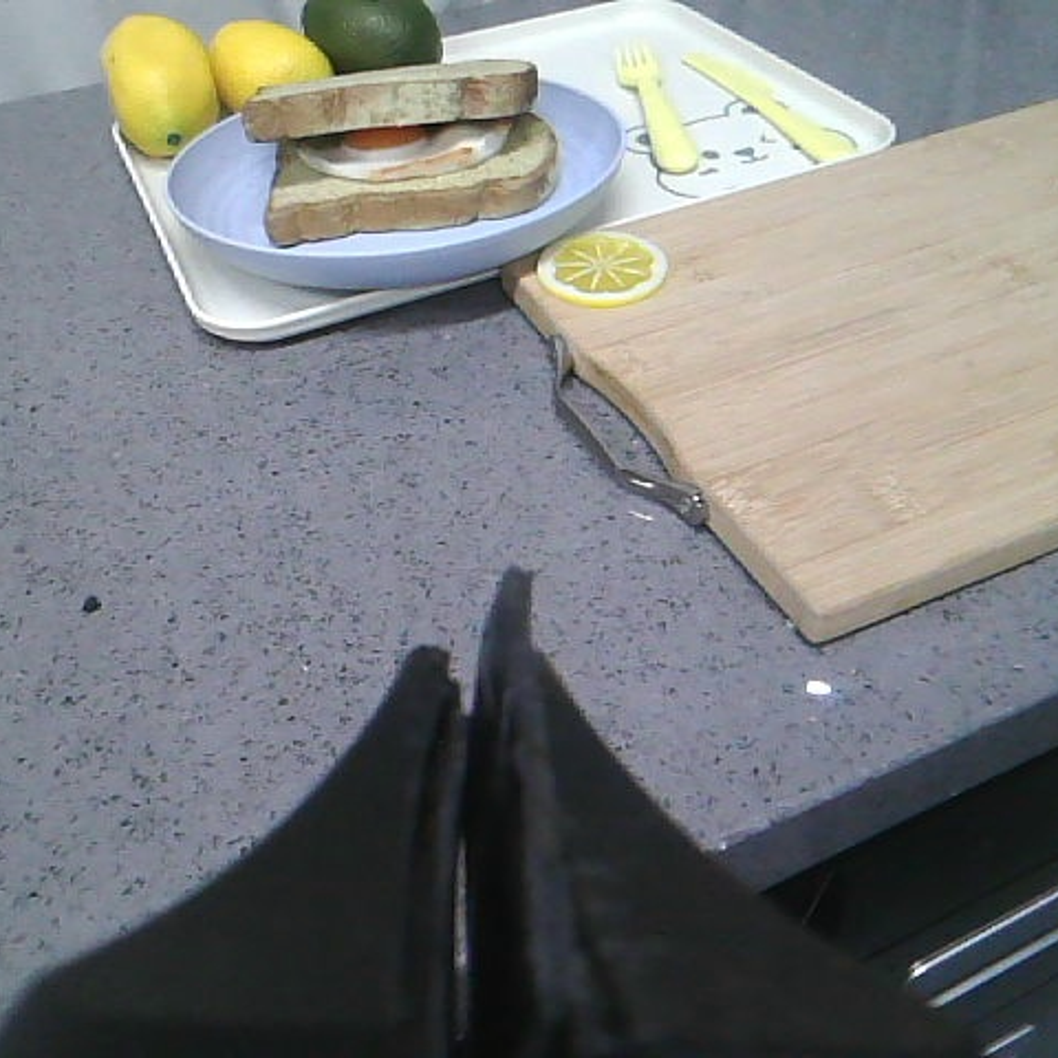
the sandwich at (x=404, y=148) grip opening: 7 cm
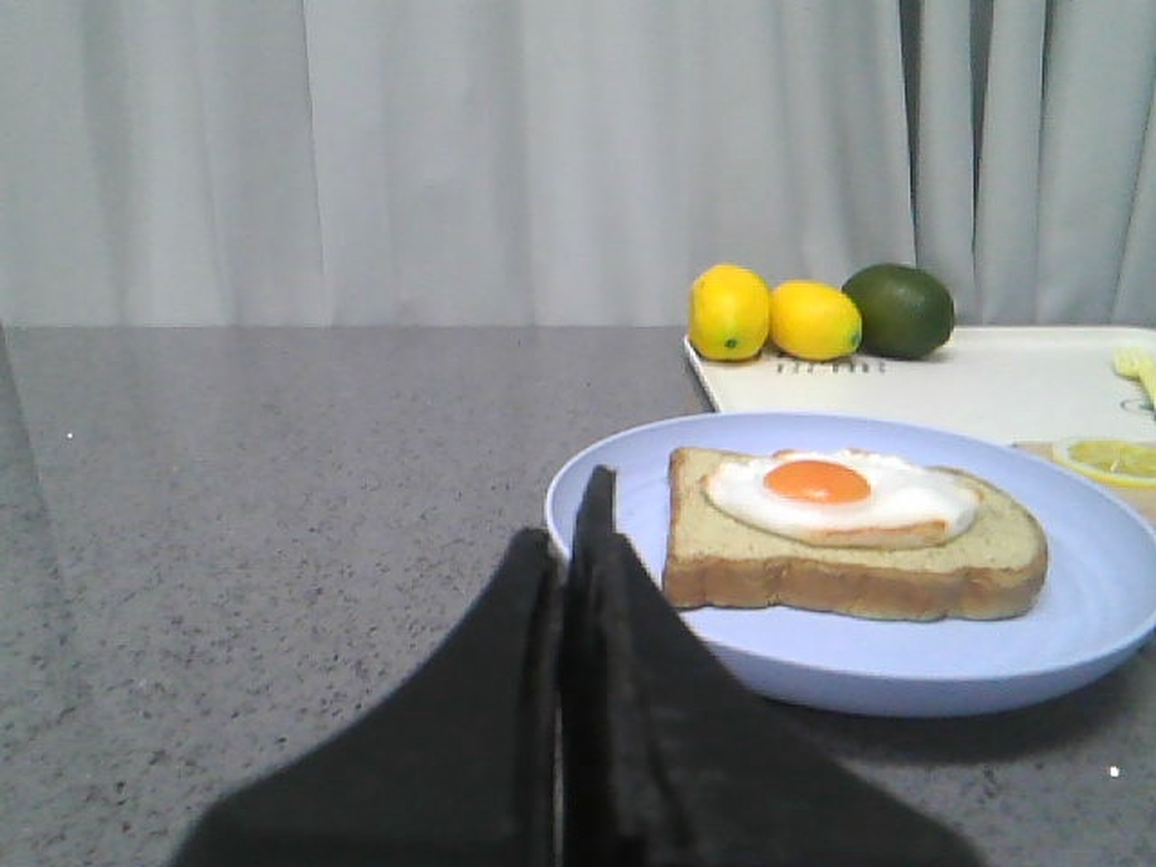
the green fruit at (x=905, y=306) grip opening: 6 cm
